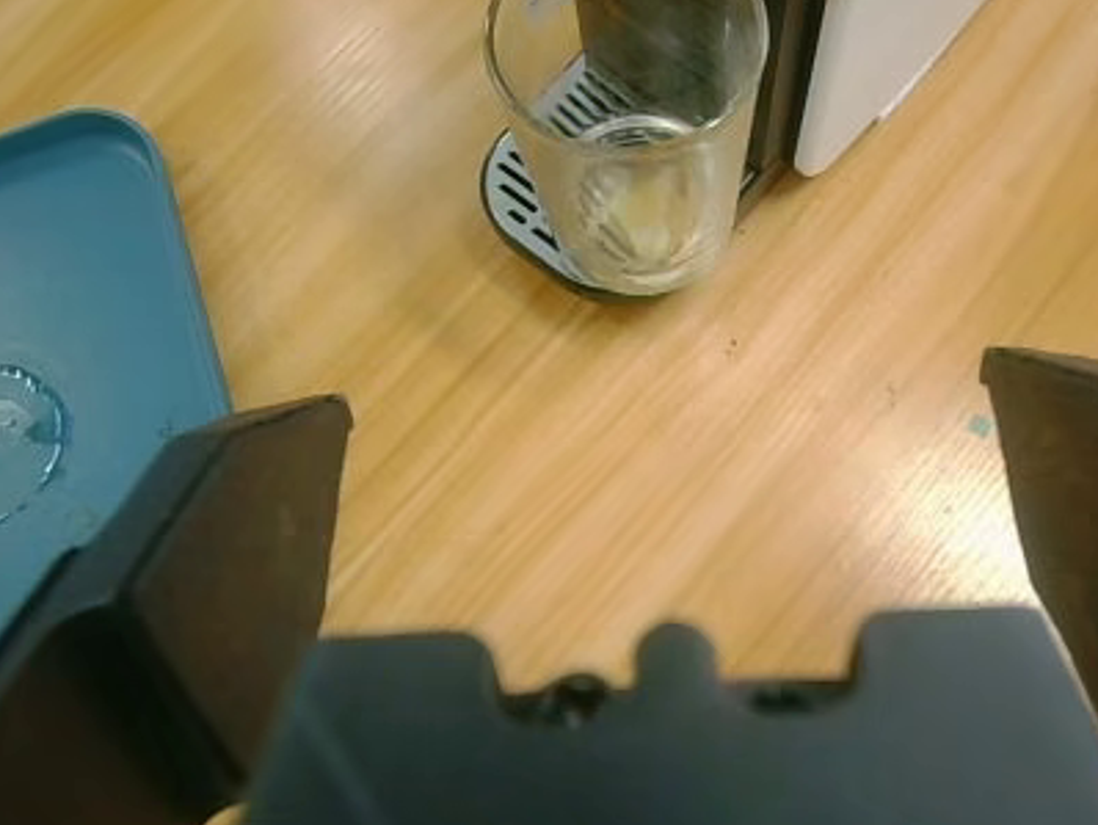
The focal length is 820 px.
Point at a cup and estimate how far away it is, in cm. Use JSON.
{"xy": [627, 37], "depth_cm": 26.1}
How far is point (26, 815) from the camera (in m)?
0.063
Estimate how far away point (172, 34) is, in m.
0.343
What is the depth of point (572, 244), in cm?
26.4
